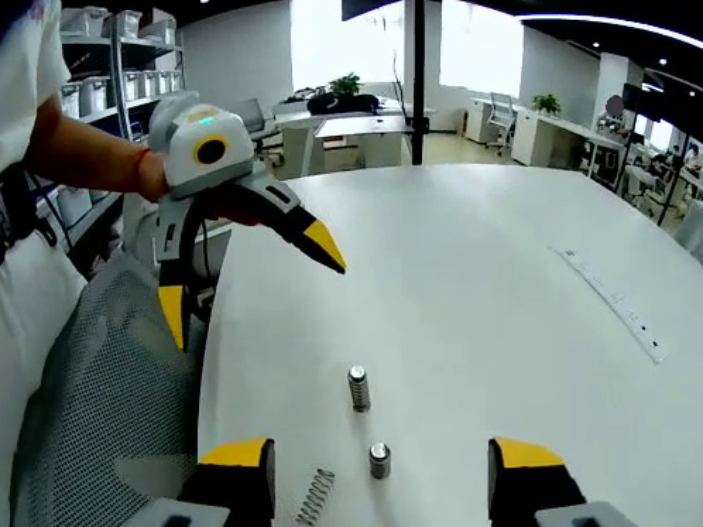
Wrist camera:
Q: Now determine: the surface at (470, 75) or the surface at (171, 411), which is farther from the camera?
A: the surface at (470, 75)
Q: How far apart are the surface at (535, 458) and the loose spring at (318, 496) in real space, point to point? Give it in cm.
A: roughly 19.7 cm
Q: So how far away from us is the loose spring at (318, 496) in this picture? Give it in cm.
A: roughly 18.4 cm
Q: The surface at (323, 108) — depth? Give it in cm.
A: roughly 197.7 cm
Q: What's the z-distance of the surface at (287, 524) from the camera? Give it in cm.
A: roughly 16.4 cm
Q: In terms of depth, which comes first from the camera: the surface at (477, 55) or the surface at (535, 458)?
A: the surface at (535, 458)
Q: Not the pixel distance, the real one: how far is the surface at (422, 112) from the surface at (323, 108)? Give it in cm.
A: roughly 133.3 cm
